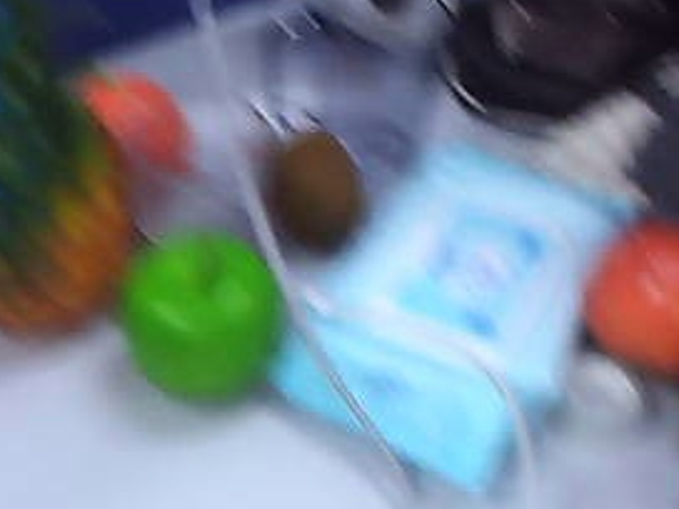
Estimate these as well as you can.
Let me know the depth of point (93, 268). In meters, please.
approx. 0.569 meters

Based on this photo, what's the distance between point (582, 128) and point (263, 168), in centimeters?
approx. 19.7 centimeters

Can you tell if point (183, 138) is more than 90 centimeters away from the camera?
no

